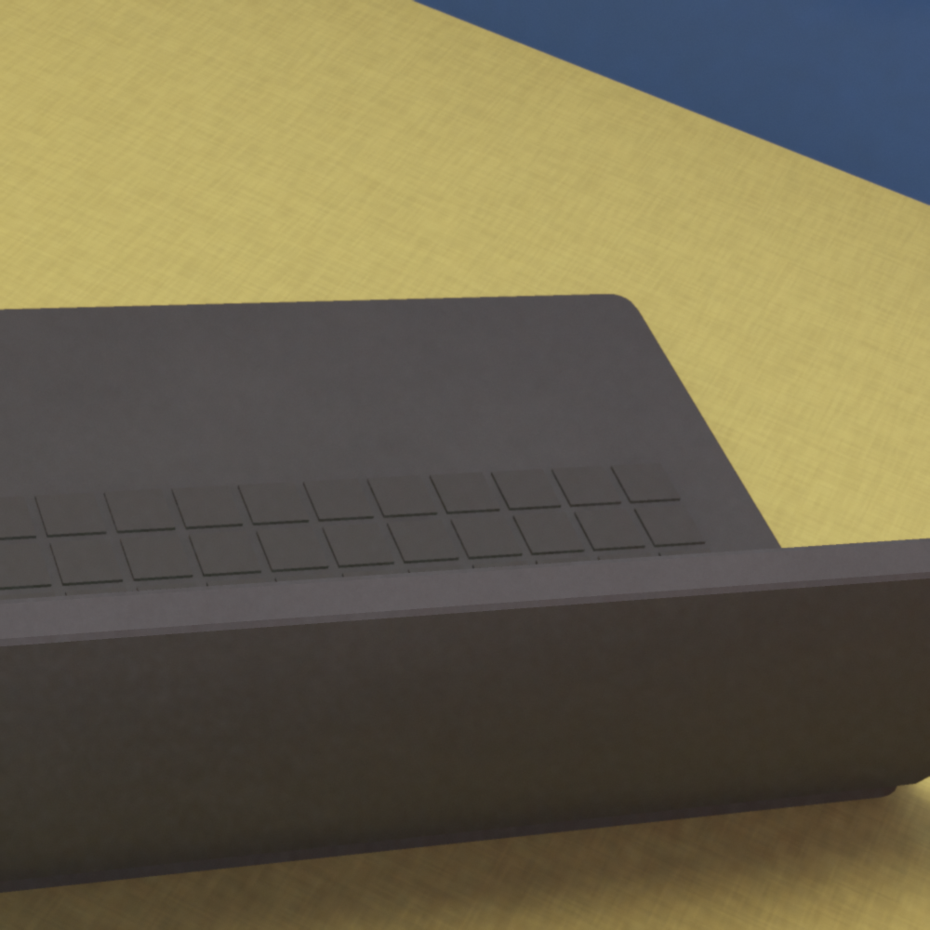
<question>So which is further, point x=499, y=824 or the laptop seen at x=416, y=658?
A. point x=499, y=824
B. the laptop seen at x=416, y=658</question>
<answer>A. point x=499, y=824</answer>
<question>Depth to point x=532, y=782, please.
A. 38 cm
B. 63 cm
C. 104 cm</question>
<answer>B. 63 cm</answer>
<question>Estimate the distance between the camera and point x=465, y=895.
A. 278 cm
B. 136 cm
C. 66 cm</question>
<answer>C. 66 cm</answer>
<question>how far away is point x=291, y=830 from the camera in this shot
A. 99 cm
B. 63 cm
C. 40 cm
D. 25 cm</question>
<answer>B. 63 cm</answer>
<question>So how far away from us is point x=78, y=426 in this picture?
A. 37 cm
B. 75 cm</question>
<answer>B. 75 cm</answer>
<question>Does point x=862, y=557 lie beyond 20 cm of the camera?
A. Yes
B. No</question>
<answer>A. Yes</answer>
<question>Give me the depth of point x=610, y=652.
A. 77 cm
B. 52 cm
C. 35 cm</question>
<answer>B. 52 cm</answer>
